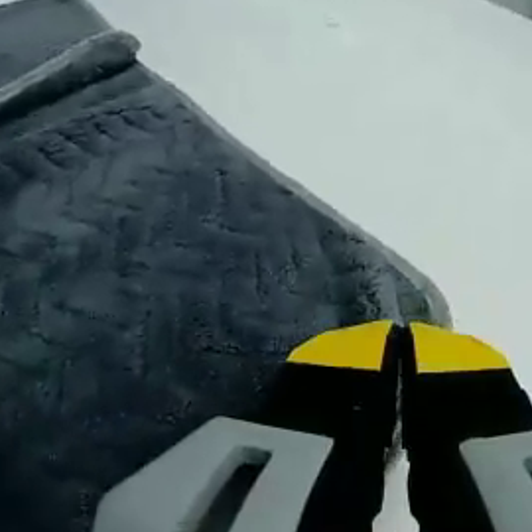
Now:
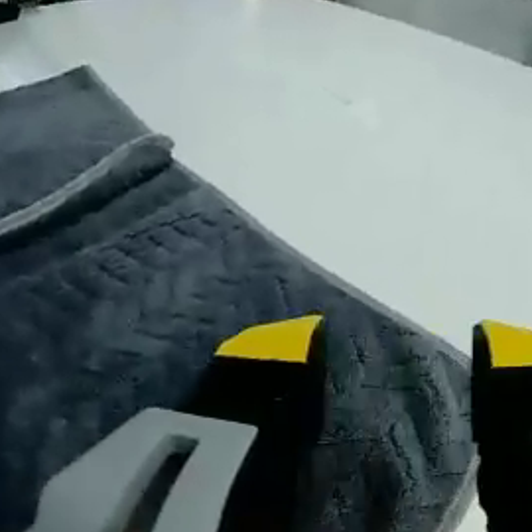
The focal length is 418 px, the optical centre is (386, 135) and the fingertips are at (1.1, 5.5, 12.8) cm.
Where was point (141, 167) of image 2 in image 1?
[102, 64]
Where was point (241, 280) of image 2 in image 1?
[181, 172]
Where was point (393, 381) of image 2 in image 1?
[328, 292]
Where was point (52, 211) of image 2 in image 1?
[6, 101]
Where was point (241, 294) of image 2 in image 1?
[178, 185]
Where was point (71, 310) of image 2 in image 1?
[1, 190]
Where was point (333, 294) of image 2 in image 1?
[276, 191]
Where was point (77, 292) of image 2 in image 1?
[13, 173]
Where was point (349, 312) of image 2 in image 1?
[289, 211]
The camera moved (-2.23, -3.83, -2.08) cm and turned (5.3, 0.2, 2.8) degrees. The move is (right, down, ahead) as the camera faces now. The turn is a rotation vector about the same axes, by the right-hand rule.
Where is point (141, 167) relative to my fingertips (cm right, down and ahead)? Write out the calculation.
Same point in image 1: (102, 64)
Lens distortion: too large to triangulate
Estimated depth ≈ 24.8 cm
Right of the camera ≈ -16.7 cm
Down from the camera ≈ 2.2 cm
From the fingertips = (right, down, depth) − fingertips = (-16.7, 2.2, 24.8) − (1.1, 5.5, 12.8) = (-17.8, -3.3, 12.0) cm
Would the fingertips close on that exact spot? no
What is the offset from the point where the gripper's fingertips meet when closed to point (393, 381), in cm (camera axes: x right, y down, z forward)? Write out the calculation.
Same point in image 1: (328, 292)
Lens distortion: large, but it has little effect on this depth
Corrected for the turn = (328, 292) rotated by (-5.3, -0.2, -2.8) degrees = (333, 341)
Parallax in x = 333 − 393 = -60 px
Pixels from centre = 333 − 386 = -53 px
Depth = (focal length × move right − pixels from centre × move ahead) ÷ parallax = (418 × (-2.23) − (-53) × (-2.08)) ÷ (-60) = (-932.14 − 110.24) ÷ (-60) = -1042.38 ÷ (-60) = 17.4 cm
Right of the camera ≈ 0.3 cm
Down from the camera ≈ 11.7 cm
From the fingertips = (right, down, depth) − fingertips = (0.3, 11.7, 17.4) − (1.1, 5.5, 12.8) = (-0.8, 6.2, 4.6) cm
Would the fingertips close on that exact spot? no
